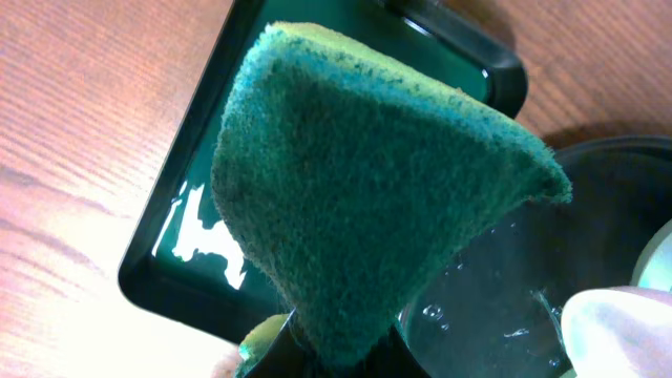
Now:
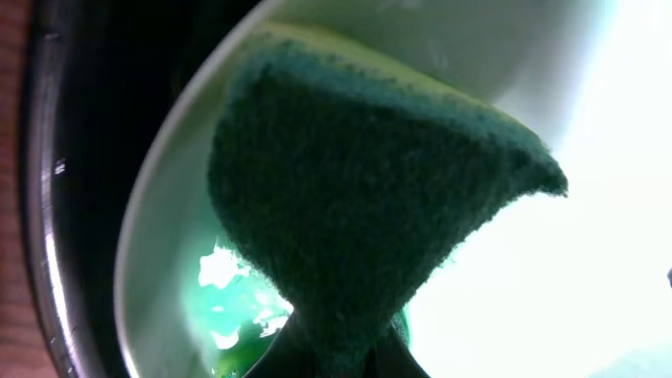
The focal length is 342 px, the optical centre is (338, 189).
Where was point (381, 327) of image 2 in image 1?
on the gripper
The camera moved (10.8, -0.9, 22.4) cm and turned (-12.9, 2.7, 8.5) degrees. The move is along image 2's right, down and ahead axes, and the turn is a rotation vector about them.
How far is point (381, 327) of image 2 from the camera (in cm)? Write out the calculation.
Match in image 1: it moves with the camera, so can't triangulate
Estimated depth ≈ 7.0 cm
